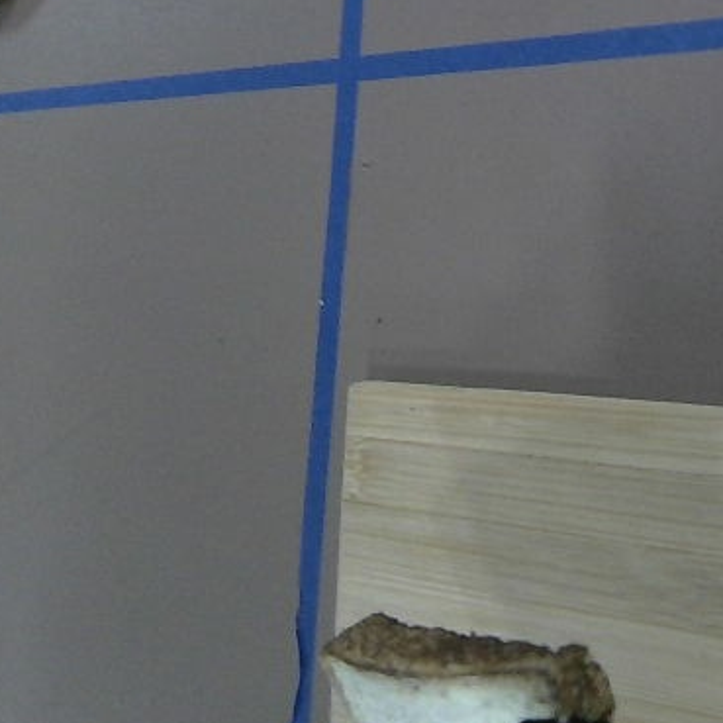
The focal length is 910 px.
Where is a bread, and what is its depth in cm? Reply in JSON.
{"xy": [420, 688], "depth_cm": 15.7}
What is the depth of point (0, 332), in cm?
44.8
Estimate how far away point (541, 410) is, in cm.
29.4
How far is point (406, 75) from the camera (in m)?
0.35
